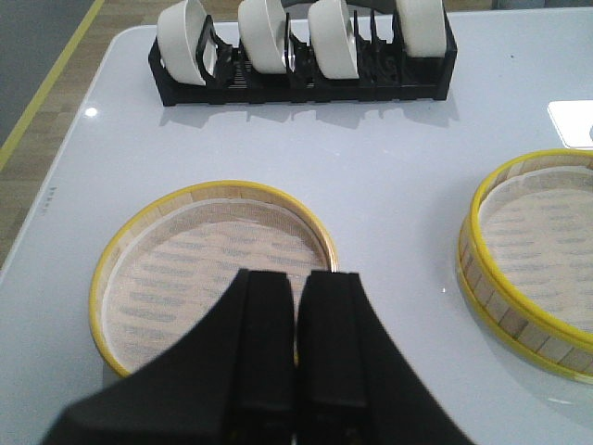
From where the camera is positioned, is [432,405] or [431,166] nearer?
[432,405]

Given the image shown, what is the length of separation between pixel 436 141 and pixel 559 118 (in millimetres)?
167

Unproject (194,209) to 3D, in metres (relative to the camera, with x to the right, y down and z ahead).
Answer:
(-0.110, 0.009, 0.486)

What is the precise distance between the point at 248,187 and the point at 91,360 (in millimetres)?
219

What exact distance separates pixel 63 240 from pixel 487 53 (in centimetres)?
64.3

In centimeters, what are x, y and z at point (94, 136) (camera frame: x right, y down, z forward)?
(-27.5, -8.8, 62.1)

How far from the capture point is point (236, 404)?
0.071m

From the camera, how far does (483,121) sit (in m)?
0.603

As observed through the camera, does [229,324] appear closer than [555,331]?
Yes

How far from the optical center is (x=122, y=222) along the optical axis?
1.729ft

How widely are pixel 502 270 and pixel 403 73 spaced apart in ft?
1.048

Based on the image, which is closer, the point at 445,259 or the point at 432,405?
the point at 432,405

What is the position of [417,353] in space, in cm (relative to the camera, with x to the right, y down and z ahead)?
(10.8, 13.7, 41.2)

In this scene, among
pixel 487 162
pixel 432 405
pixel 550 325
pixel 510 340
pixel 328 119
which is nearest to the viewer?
pixel 432 405

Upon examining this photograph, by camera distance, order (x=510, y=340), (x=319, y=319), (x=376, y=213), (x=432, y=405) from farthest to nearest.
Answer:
(x=376, y=213)
(x=510, y=340)
(x=319, y=319)
(x=432, y=405)

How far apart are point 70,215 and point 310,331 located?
521 mm

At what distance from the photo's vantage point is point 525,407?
0.380 meters

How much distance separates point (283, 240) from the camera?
18.33 inches

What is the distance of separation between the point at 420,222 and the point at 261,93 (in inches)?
11.35

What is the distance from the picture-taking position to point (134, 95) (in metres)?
0.676

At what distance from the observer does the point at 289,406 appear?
0.071 meters

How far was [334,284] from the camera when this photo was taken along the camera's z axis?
10.7 cm

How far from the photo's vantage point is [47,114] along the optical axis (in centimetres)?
193.8
